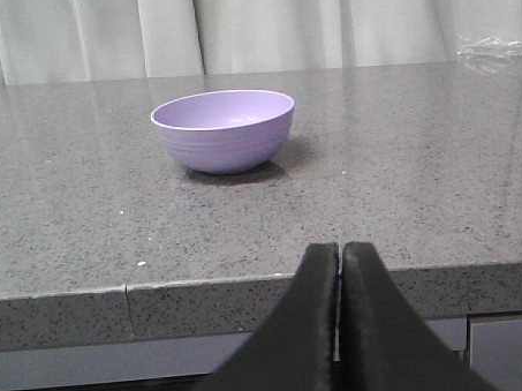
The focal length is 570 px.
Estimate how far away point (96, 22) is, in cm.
93.3
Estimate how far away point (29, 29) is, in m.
0.935
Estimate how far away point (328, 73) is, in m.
0.942
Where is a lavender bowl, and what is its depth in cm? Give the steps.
Position in the image: (218, 132)
Edges: (158, 132), (288, 132)
Apparent size = 288 - 158 = 130 px
Actual size ~ 11.4 cm
Distance from the camera = focal length * actual size / apparent size = 570 * 11.4 / 130 = 50.0 cm
